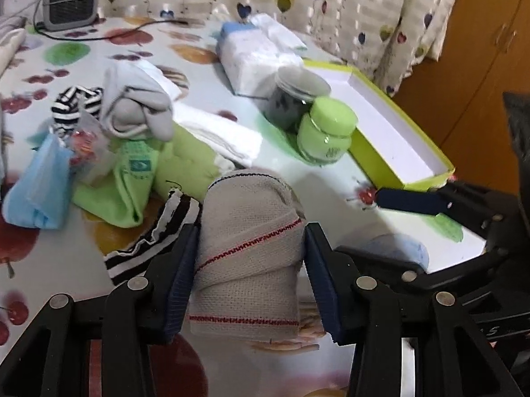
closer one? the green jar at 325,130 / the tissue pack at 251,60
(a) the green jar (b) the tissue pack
a
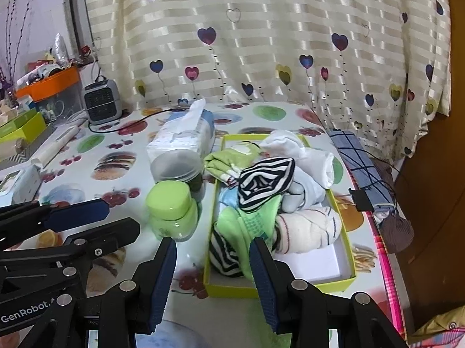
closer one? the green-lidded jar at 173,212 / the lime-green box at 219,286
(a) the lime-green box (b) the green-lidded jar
a
